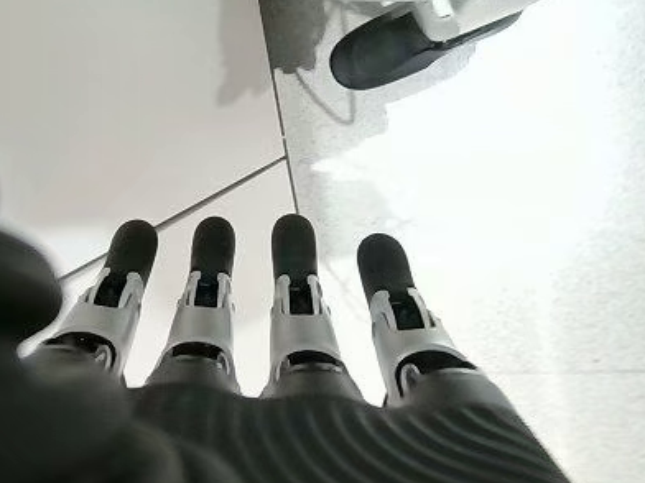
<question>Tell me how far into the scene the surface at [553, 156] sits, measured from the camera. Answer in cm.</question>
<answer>55.4cm</answer>
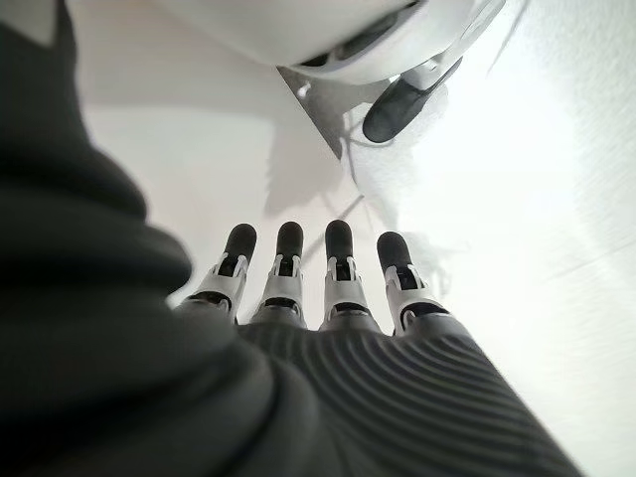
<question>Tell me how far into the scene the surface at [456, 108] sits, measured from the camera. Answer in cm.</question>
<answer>47.9cm</answer>
